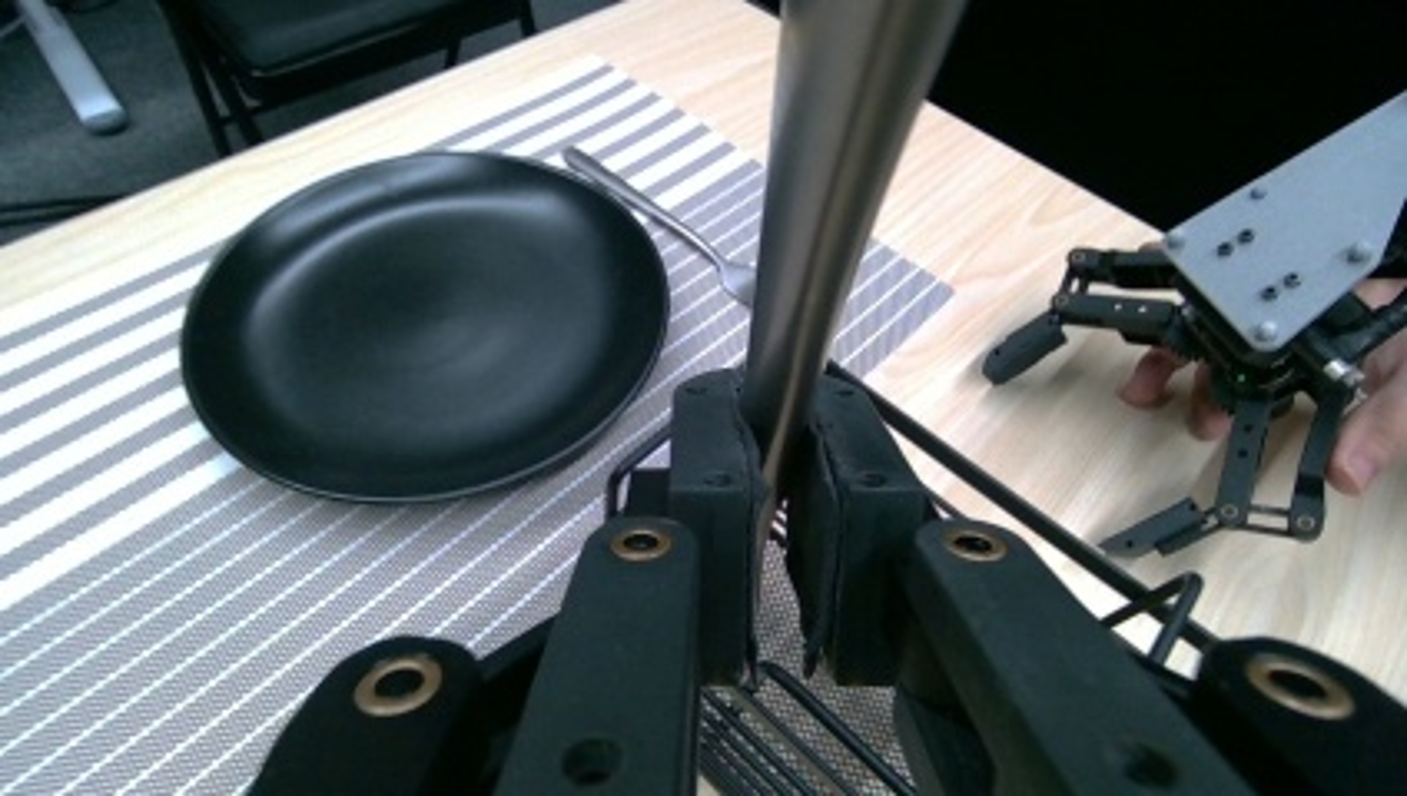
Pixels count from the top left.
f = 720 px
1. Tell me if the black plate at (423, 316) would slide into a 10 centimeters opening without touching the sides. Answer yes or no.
no
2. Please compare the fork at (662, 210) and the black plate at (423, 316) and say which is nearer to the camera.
The black plate is nearer the lens.
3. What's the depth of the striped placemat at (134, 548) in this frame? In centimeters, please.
Maybe 27.6 centimeters.
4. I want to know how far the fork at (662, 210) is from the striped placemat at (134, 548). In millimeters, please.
Just about 284 millimeters.
